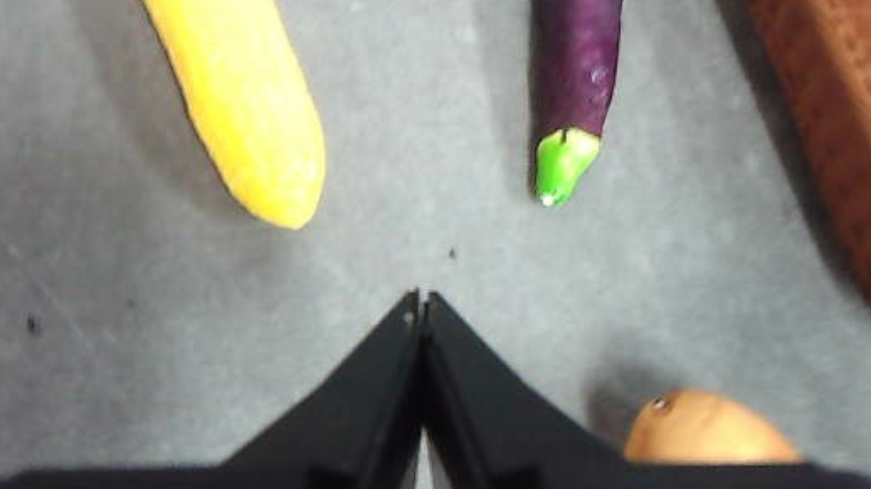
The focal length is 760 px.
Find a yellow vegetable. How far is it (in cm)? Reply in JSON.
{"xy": [221, 42], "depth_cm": 25.6}
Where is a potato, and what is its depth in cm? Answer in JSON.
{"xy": [707, 429], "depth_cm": 25.4}
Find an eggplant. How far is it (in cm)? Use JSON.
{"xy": [574, 32], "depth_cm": 33.3}
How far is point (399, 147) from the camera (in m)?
0.309
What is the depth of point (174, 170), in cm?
26.8
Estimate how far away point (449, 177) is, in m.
0.313
